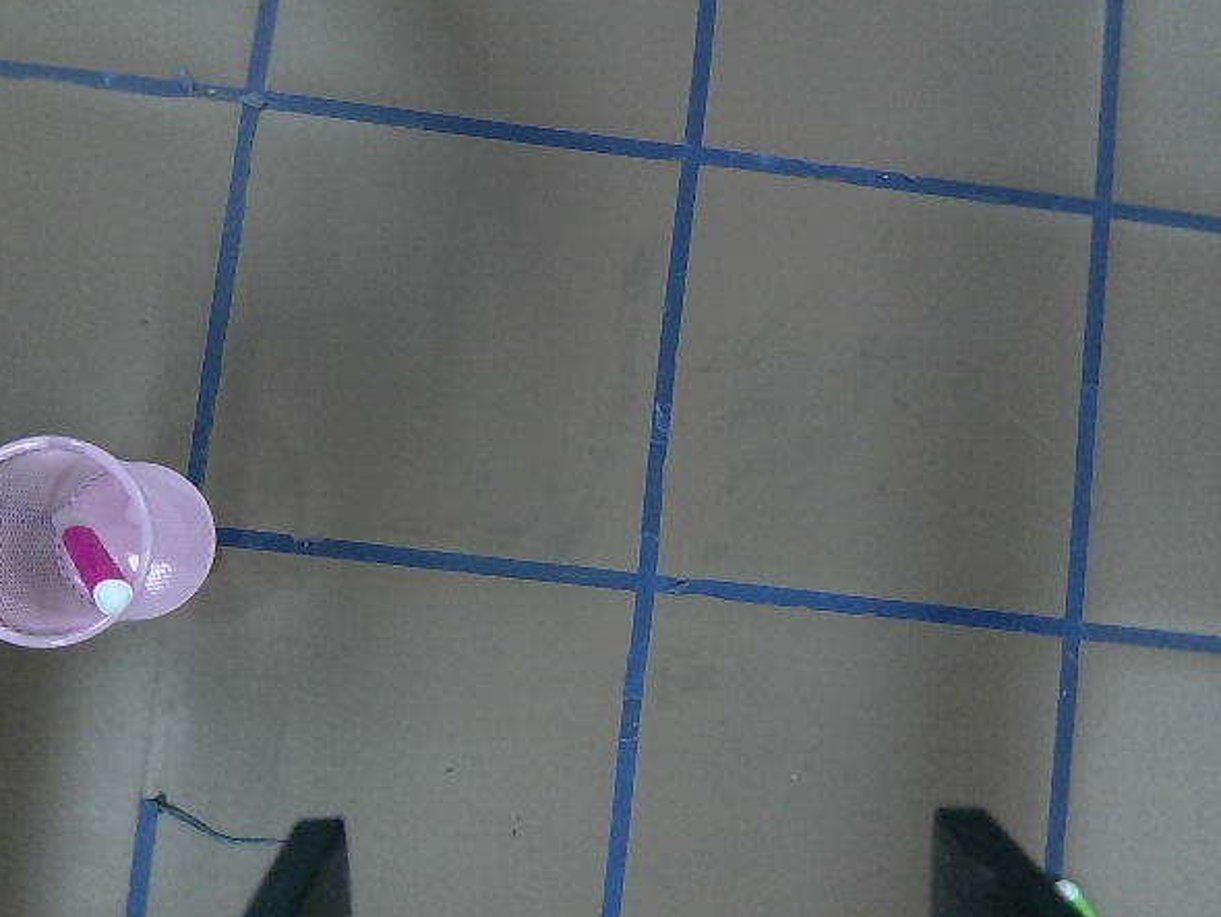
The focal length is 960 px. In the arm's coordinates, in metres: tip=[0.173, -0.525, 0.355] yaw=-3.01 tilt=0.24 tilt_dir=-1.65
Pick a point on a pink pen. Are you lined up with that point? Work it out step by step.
Pink pen: at (110, 590)
Where the gripper would land: (558, 676)
Offset right in the image: about -0.189 m
Offset up in the image: about 0.048 m
Image right, in the arm's axes = (cos(yaw), sin(yaw)) = (cos(-3.01), sin(-3.01)) = (-0.991, -0.131)
Image up, in the arm's axes = (-sin(yaw), cos(yaw)) = (0.131, -0.991)
Move = offset right * image right + offset up * image up = -0.189 * (-0.991, -0.131) + 0.048 * (0.131, -0.991) = (0.194, -0.023) m
Target = tip + move = (0.173, -0.525) + (0.194, -0.023) = (0.367, -0.548) m
Length of the move = sqrt(0.194^2 + (-0.023)^2) = 0.195 m
Lined up (within 0.02 m)? 0.195 >= 0.02, so no
